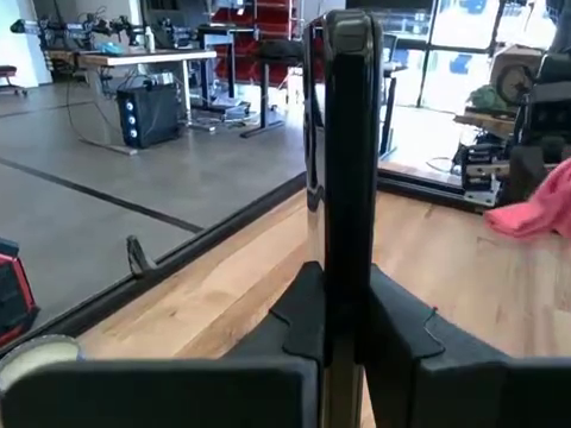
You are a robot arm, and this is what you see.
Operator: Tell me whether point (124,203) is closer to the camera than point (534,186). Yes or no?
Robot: no
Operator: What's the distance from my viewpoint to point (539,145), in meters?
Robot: Measured from the camera, point (539,145) is 0.40 m away.
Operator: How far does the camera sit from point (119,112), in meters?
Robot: Point (119,112) appears at a camera distance of 3.55 m.
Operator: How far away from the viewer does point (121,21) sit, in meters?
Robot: In camera coordinates, point (121,21) has a depth of 3.50 m.
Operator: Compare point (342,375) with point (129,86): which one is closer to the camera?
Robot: Between point (342,375) and point (129,86), the one that comes first in depth is point (342,375).
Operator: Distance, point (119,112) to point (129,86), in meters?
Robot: The estimated distance from point (129,86) to point (119,112) is 0.25 m.
